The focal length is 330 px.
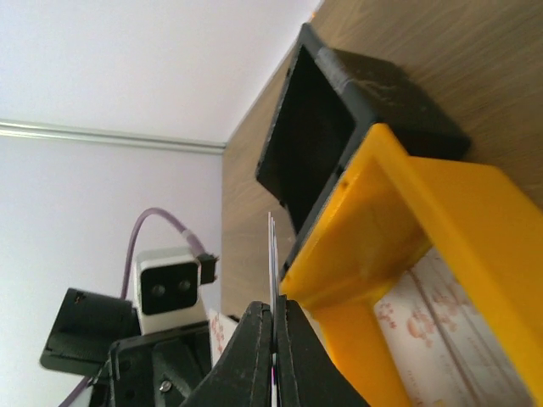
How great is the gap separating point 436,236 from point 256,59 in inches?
18.16

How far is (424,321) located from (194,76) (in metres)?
0.510

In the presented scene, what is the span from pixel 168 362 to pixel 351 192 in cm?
15.8

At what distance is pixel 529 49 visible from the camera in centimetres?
16.0

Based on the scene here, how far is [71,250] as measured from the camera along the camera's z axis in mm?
780

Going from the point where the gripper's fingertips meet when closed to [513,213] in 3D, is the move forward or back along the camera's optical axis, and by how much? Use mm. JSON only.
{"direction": "forward", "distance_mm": 40}

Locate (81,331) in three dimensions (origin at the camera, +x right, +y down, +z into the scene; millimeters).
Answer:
(-159, 105, 273)

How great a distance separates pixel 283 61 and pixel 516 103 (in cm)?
37.5

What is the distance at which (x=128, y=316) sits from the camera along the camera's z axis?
0.291 m

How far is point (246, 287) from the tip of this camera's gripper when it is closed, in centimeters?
53.3

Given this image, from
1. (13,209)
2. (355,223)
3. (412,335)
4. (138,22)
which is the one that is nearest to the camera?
(355,223)

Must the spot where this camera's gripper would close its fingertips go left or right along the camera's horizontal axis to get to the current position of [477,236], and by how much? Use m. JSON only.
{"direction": "right", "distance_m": 0.069}

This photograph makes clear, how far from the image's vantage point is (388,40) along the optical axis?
0.260m

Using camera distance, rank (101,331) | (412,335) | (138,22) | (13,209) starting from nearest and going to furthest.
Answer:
(412,335) < (101,331) < (138,22) < (13,209)

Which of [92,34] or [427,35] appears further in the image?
[92,34]

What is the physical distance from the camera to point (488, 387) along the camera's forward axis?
16.3cm

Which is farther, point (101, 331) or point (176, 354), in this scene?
point (101, 331)

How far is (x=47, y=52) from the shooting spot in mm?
497

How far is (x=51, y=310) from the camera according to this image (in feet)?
2.454

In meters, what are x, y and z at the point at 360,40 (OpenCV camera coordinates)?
(0.079, -0.149, 0.298)

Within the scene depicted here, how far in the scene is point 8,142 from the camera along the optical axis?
0.767 meters

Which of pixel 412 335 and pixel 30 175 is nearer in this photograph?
pixel 412 335

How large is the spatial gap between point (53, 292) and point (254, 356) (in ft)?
2.863

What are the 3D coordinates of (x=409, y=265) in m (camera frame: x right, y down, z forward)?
(0.090, 0.040, 0.219)

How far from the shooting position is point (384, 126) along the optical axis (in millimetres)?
144

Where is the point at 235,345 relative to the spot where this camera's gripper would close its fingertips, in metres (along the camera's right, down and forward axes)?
(-0.008, -0.005, -0.031)

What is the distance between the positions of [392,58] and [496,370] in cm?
21.6
